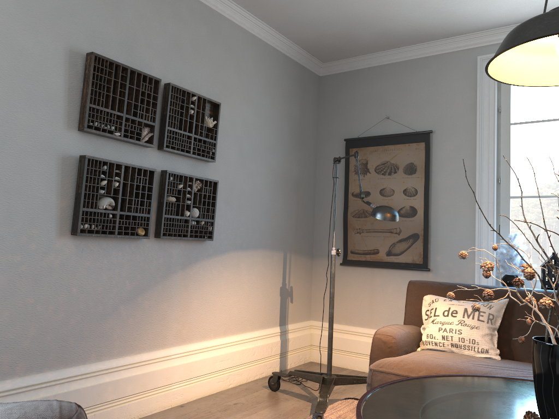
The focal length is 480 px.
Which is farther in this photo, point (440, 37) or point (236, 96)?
point (440, 37)

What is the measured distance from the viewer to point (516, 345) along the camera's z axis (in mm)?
2876

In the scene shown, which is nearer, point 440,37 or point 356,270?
point 440,37

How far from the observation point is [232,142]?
355cm

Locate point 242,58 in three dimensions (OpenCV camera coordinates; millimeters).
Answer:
(-282, -1119, 3650)

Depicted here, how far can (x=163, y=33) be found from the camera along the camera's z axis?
119 inches

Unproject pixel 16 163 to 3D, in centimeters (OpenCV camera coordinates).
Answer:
(-123, -20, 226)

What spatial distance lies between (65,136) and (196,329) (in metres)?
1.50

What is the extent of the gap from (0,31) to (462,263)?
3321 millimetres

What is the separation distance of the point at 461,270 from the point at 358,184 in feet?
3.65

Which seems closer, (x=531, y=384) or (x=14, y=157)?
(x=531, y=384)

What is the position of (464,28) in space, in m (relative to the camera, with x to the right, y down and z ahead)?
(1.41, -1.36, 3.69)

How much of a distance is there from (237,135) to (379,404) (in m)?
2.36

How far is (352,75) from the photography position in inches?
174

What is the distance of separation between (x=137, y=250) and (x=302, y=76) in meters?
2.34

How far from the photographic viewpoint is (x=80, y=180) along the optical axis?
2.48 metres

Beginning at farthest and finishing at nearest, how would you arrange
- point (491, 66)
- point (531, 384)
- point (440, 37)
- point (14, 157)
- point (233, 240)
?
1. point (440, 37)
2. point (233, 240)
3. point (14, 157)
4. point (531, 384)
5. point (491, 66)

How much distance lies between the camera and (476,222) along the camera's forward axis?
12.0 feet

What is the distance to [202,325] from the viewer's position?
3267 millimetres

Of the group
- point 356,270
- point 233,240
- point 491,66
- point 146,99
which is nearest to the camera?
point 491,66

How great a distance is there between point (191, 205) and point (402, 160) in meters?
1.89

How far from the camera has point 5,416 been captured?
1.27 meters

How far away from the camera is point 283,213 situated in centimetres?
408
